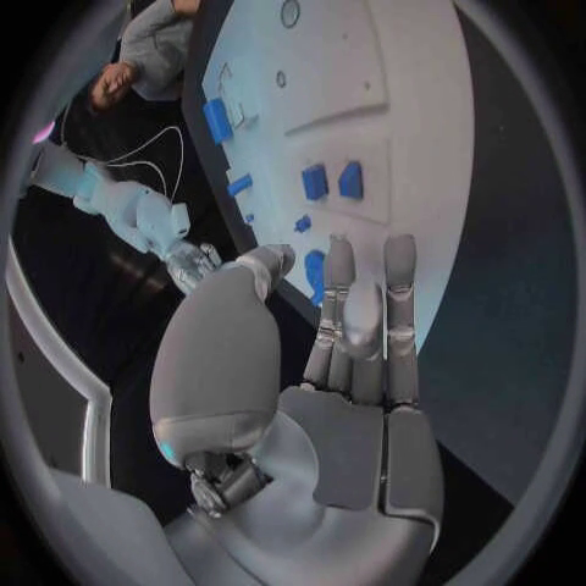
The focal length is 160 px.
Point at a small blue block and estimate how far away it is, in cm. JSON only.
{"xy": [350, 180], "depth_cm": 9.8}
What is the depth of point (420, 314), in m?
0.13
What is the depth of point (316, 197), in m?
0.13
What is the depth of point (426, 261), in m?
0.10
